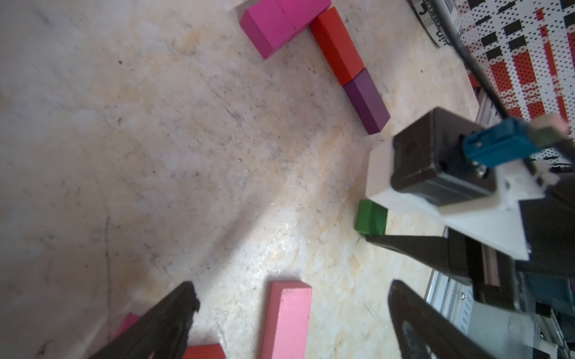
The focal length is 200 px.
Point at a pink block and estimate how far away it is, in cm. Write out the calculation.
Location: (287, 323)
Edges: (266, 318), (308, 323)
Span in pixels = sqrt((308 - 266)^2 + (323 - 318)^2) = 42 px
Actual span ≈ 3.2 cm
Depth = focal length * actual span / span in pixels = 200 * 3.2 / 42 = 15.2 cm
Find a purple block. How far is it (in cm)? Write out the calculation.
Location: (367, 103)
Edges: (354, 77), (382, 129)
Span in pixels = sqrt((382 - 354)^2 + (129 - 77)^2) = 59 px
Actual span ≈ 5.9 cm
Depth = focal length * actual span / span in pixels = 200 * 5.9 / 59 = 20.0 cm
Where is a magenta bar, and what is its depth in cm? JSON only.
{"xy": [279, 21], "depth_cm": 15.3}
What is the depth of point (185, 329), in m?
0.088
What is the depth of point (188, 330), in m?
0.090
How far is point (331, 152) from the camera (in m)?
0.192
